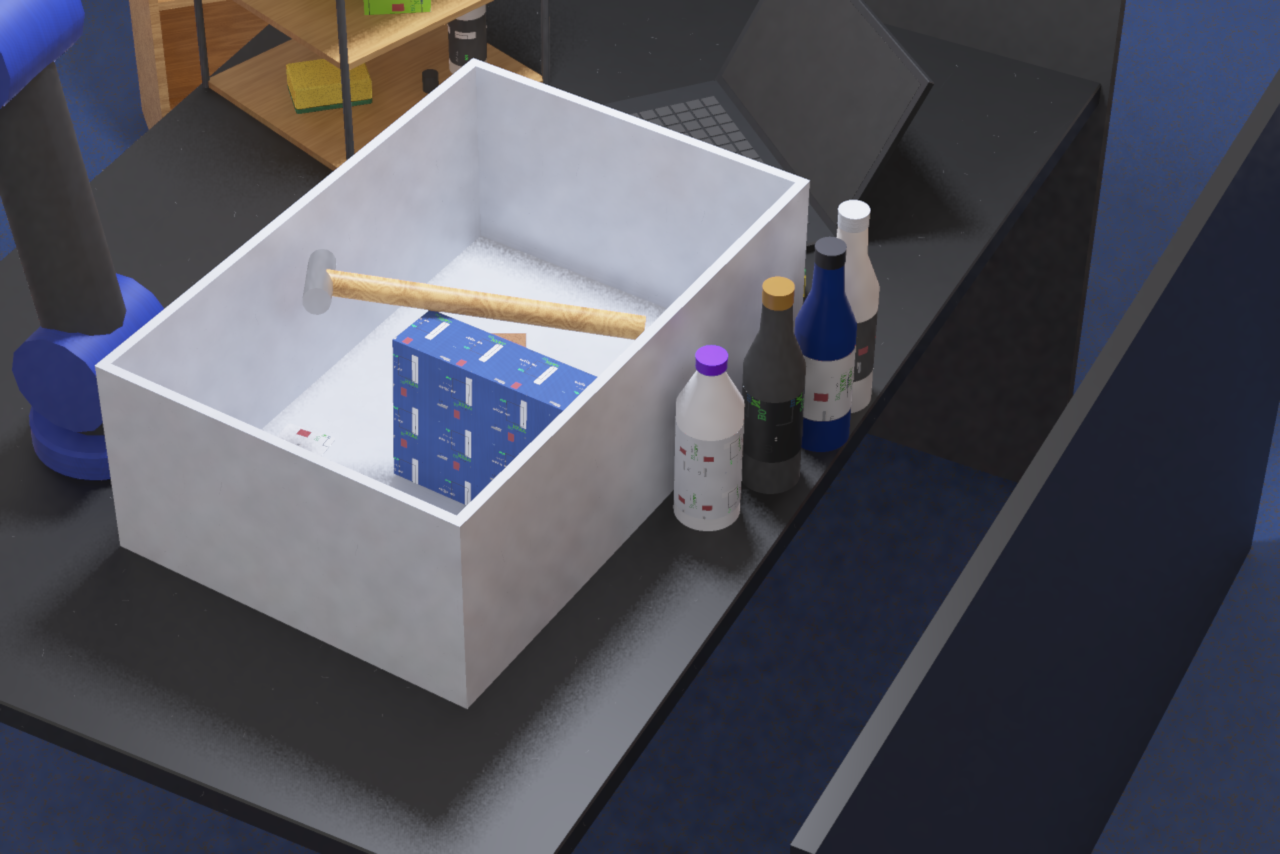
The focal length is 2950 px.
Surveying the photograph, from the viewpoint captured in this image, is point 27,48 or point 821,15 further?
point 821,15

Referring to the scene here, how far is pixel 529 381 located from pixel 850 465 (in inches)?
47.23

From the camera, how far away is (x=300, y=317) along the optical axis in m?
2.922

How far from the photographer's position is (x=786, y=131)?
327.4 cm

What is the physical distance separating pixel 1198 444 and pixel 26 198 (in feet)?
4.190

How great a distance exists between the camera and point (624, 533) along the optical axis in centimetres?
280.9

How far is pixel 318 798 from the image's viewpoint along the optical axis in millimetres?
2561

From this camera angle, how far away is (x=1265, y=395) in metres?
3.489

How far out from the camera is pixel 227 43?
4.459 m

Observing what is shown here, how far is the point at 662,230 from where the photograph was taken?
3.028 meters

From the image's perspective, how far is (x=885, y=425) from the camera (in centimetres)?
389.9

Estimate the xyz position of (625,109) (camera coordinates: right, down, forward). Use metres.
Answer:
(-0.016, -0.361, 3.354)

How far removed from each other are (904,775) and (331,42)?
1186mm

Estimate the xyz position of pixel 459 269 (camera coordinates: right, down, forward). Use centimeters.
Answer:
(-19.2, -16.7, 313.7)

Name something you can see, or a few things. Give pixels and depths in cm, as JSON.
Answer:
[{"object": "bottle", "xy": [708, 445], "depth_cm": 276.0}, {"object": "box", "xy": [470, 403], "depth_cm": 276.8}]

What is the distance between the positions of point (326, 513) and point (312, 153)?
801 millimetres

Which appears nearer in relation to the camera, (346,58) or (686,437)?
(686,437)

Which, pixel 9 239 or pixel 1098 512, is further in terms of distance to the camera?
pixel 9 239
